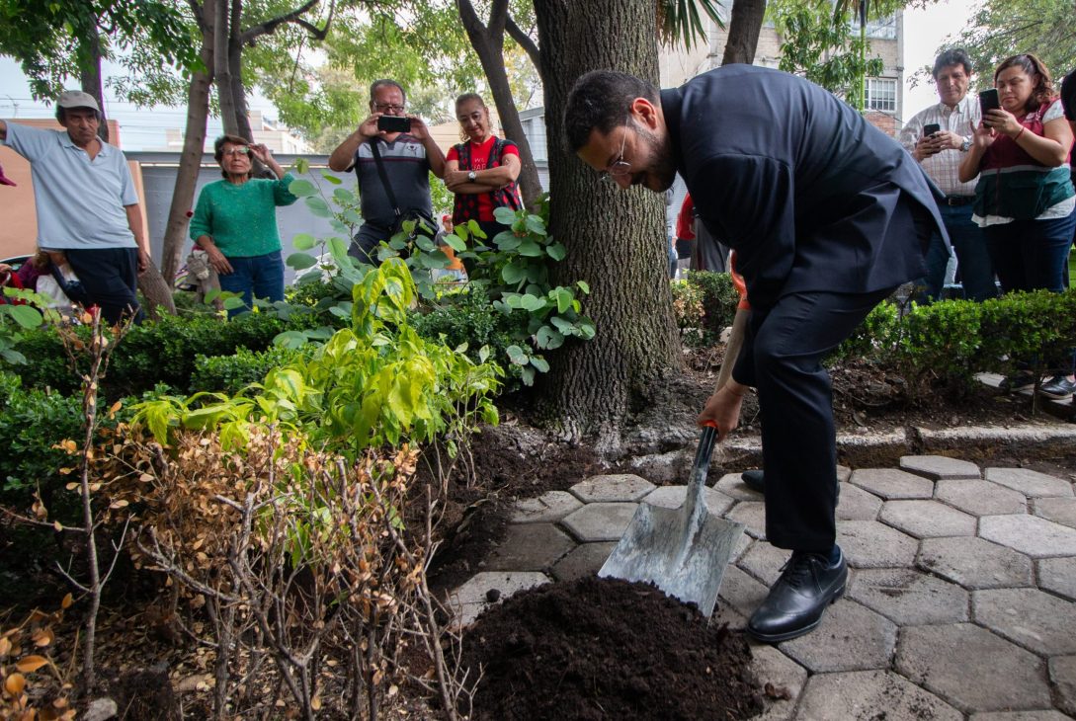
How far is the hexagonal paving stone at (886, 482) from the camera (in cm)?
315.6
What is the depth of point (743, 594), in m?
2.316
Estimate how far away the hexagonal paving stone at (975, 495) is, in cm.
298.2
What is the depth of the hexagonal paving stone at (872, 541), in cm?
260.0
